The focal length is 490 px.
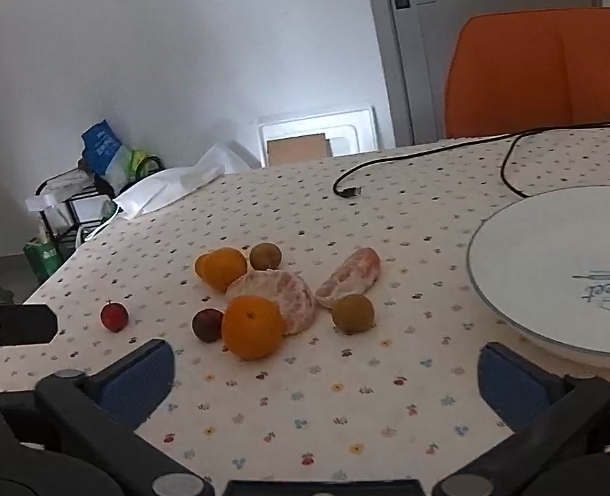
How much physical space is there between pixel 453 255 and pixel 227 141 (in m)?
1.754

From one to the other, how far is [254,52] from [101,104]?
0.769 metres

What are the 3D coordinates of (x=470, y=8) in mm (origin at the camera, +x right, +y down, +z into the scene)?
(600, -874, 1580)

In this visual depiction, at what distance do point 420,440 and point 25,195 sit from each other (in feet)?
8.804

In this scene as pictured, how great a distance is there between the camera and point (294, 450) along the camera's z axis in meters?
0.252

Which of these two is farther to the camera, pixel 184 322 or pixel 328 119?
pixel 328 119

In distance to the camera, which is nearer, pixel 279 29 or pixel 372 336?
pixel 372 336

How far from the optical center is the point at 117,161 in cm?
196.9

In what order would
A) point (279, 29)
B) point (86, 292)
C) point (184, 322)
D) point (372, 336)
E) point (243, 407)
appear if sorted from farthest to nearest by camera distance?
point (279, 29)
point (86, 292)
point (184, 322)
point (372, 336)
point (243, 407)

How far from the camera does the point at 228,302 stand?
0.409 metres

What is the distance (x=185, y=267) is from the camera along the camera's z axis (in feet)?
1.586

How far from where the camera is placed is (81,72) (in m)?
1.991

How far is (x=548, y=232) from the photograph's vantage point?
349 mm

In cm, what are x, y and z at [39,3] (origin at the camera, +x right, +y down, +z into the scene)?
(-125.5, -111.8, 185.1)

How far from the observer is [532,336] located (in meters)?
0.242

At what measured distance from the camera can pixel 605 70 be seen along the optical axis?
2.386 feet

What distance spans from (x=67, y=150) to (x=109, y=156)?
0.436m

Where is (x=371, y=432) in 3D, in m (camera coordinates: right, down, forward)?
(0.035, 0.100, 0.253)

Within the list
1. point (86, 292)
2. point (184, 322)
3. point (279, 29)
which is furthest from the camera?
point (279, 29)

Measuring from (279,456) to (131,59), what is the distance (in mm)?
2047

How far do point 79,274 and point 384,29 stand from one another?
5.025 ft

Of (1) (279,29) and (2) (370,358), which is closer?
(2) (370,358)

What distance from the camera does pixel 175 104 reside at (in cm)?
198.7
